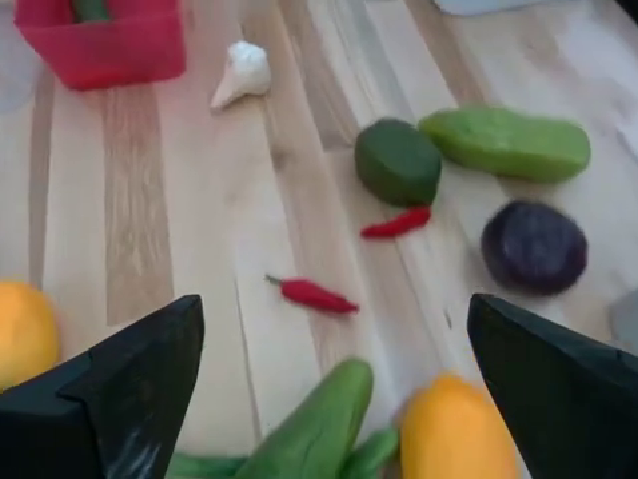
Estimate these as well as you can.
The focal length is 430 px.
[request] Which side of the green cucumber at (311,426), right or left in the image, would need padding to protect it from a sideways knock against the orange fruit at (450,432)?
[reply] right
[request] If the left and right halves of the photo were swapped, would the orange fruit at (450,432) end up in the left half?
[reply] yes
